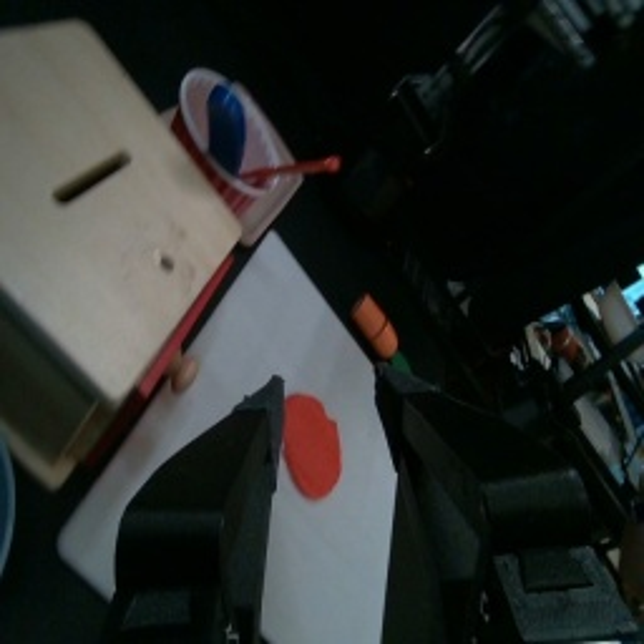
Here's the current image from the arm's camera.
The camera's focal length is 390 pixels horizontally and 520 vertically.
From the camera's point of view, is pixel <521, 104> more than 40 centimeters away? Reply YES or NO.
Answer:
YES
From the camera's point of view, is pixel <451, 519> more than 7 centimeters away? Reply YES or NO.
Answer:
YES
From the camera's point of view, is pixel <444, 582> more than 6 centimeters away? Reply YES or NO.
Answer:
YES
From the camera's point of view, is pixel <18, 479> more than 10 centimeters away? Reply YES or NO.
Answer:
YES
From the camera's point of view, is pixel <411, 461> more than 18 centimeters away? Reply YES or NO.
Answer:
NO
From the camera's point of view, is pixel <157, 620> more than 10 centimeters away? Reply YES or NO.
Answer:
NO
